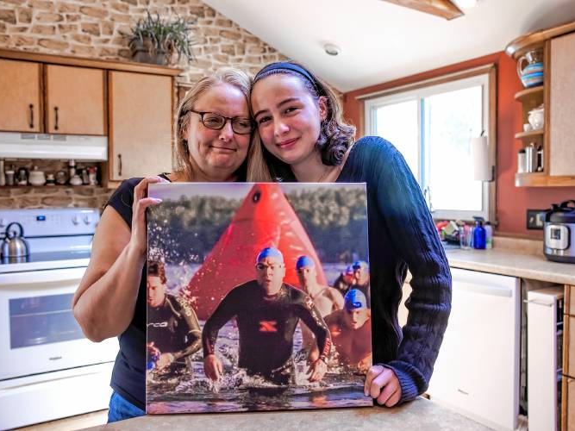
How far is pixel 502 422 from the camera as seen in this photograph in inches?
96.9

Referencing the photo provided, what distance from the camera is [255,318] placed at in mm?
755

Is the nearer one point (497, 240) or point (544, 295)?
point (544, 295)

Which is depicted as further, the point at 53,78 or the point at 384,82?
the point at 384,82

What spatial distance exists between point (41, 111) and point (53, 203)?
769 mm

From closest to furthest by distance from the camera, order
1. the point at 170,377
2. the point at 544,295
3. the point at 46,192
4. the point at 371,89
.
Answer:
1. the point at 170,377
2. the point at 544,295
3. the point at 46,192
4. the point at 371,89

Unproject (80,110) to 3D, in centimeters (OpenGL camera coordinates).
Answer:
(-153, 78, -335)

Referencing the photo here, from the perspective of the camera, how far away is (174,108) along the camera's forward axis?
3891 millimetres

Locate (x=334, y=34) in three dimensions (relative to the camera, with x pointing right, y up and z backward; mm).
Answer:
(375, 1460, -3625)

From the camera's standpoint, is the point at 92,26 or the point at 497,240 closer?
the point at 497,240

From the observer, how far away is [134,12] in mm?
3911

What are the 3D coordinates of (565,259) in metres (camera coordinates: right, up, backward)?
(1.52, -0.24, -2.47)

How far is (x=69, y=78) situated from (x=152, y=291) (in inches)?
122

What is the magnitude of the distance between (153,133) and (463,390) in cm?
289

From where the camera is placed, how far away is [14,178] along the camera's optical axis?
344 cm

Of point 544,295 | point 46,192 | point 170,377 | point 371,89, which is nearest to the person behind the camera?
point 170,377

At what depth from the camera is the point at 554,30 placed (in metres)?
2.48

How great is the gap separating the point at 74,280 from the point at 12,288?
351mm

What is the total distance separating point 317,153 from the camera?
38.0 inches

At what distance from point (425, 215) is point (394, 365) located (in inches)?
11.2

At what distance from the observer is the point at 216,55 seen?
14.2 ft

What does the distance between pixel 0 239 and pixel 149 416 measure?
321 cm

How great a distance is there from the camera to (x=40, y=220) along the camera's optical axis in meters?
3.48
